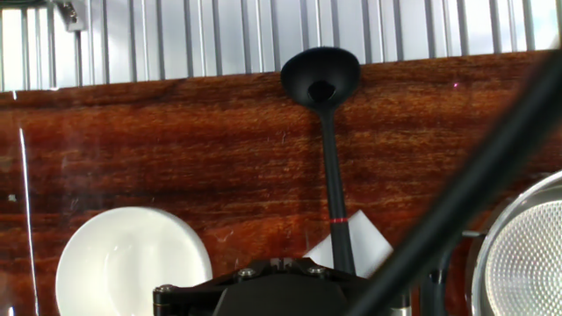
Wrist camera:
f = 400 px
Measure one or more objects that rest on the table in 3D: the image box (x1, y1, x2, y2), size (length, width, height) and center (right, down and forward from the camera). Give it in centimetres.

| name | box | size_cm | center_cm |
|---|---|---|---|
| black ladle | [281, 47, 360, 275] | [27.2, 9.5, 4.6] | [7.8, -0.4, 49.7] |

